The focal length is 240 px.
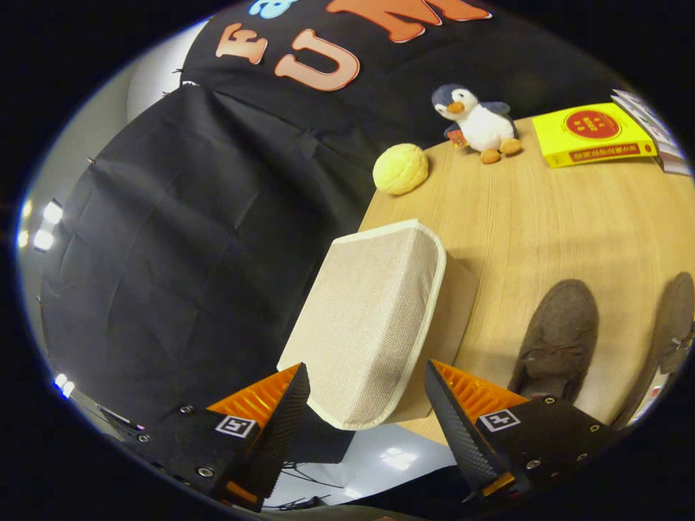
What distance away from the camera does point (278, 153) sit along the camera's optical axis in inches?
40.64

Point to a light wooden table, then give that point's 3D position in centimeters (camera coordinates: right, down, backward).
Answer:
(543, 218), at (31.3, -8.4, -28.2)

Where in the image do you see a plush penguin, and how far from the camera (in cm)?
(479, 123), 38.6 cm

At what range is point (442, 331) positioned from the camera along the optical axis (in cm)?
28.6

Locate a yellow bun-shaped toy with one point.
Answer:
(399, 168)

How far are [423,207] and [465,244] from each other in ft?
0.658

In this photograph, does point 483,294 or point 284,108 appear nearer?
point 483,294

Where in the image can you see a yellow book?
(591,133)

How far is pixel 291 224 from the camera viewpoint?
3.501 ft

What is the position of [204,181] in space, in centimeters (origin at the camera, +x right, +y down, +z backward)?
(-63.8, -40.3, -86.4)

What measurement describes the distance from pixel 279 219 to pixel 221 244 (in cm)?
28.8

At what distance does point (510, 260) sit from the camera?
0.310 meters

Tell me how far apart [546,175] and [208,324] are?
3.865 feet

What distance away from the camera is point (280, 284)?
1.024 m

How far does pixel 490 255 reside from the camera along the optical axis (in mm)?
347

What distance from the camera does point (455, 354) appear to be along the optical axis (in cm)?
30.2

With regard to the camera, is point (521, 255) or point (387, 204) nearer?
point (521, 255)

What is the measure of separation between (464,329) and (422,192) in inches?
17.07

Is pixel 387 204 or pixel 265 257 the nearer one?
pixel 387 204

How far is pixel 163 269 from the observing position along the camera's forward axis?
74.5 cm

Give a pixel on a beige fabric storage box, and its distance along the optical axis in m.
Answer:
[371,325], 0.249 m

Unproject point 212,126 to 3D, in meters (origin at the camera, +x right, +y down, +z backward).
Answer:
(-0.682, -0.764, -0.853)
